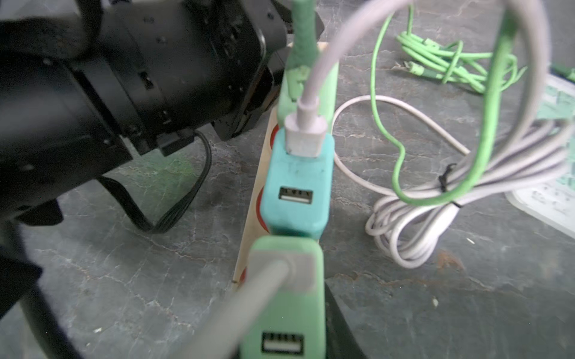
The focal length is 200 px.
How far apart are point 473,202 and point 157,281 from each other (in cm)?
24.4

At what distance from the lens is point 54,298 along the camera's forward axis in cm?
13.2

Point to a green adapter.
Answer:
(287,311)

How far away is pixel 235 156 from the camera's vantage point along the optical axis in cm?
17.0

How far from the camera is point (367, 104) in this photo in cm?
19.0

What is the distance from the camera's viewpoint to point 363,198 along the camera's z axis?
0.523 feet

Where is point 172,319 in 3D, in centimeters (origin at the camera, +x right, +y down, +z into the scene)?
(-7.0, 8.5, 13.0)

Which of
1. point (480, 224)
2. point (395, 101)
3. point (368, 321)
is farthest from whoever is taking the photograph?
point (395, 101)

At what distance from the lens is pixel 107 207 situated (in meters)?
0.153

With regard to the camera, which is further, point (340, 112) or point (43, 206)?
point (340, 112)

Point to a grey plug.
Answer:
[280, 267]

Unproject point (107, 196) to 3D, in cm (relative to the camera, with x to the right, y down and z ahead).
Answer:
(-13.6, 1.3, 15.6)

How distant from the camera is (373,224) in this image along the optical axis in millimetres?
153

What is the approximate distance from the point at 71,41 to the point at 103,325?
0.495 feet

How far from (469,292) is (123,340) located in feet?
0.756

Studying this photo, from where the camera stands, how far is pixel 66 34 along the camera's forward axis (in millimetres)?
64

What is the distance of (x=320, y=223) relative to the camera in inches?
2.66

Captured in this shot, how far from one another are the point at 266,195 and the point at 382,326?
126 mm

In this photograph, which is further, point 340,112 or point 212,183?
point 340,112

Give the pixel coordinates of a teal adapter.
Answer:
(296, 192)
